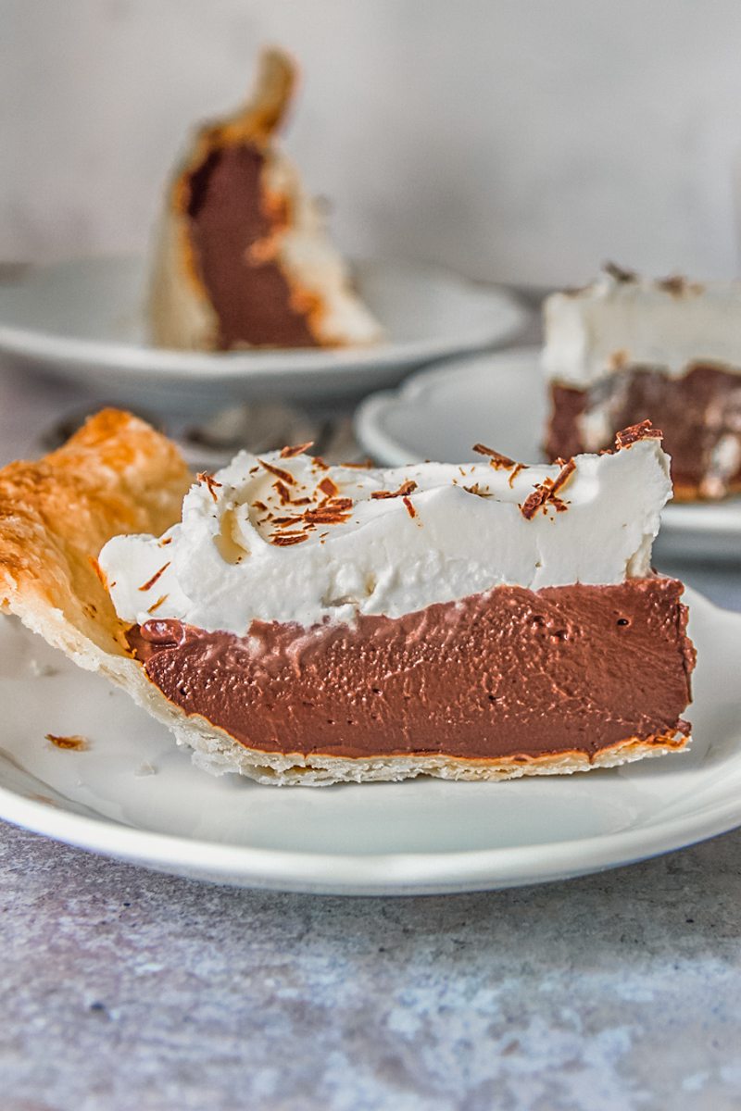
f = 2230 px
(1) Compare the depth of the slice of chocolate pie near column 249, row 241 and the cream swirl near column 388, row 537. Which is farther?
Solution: slice of chocolate pie
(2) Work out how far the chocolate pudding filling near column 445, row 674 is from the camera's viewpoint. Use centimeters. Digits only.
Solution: 38.3
